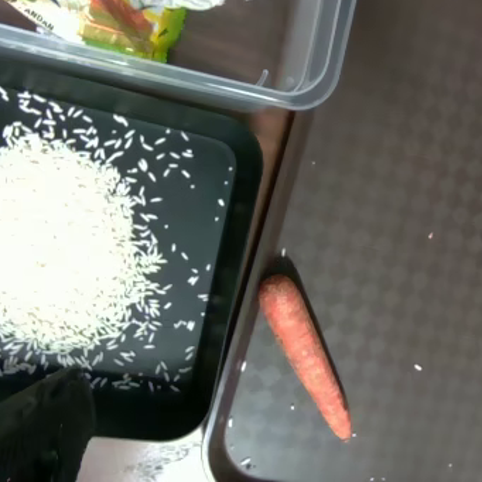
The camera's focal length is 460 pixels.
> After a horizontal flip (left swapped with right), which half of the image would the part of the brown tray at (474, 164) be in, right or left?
left
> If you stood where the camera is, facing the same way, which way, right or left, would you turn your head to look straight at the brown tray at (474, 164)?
right
